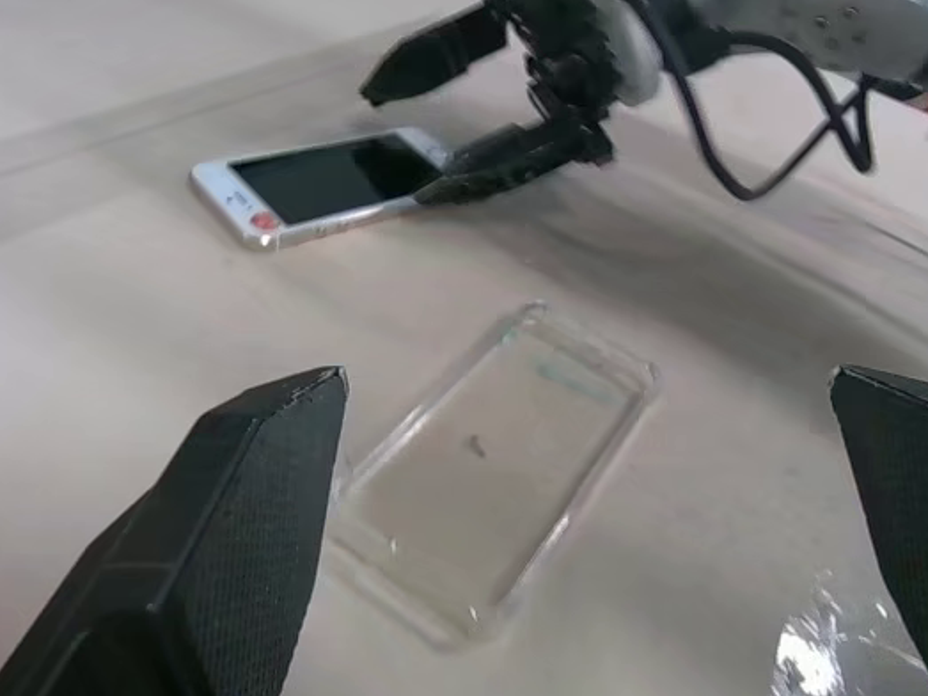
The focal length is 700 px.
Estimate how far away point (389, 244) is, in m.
0.284
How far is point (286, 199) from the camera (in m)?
0.285
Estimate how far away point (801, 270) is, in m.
0.349
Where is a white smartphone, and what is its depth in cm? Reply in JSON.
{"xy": [283, 197], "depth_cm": 28.6}
